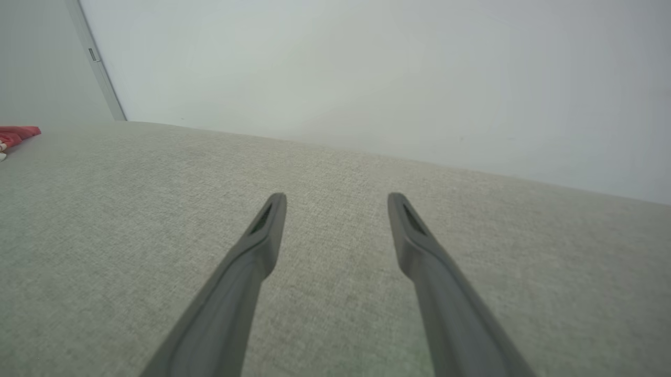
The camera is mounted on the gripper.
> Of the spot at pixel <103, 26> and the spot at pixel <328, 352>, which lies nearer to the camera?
spot at pixel <328, 352>
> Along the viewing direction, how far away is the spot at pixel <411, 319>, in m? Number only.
0.116
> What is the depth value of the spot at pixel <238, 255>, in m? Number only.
0.080
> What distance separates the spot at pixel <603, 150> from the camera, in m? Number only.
0.350
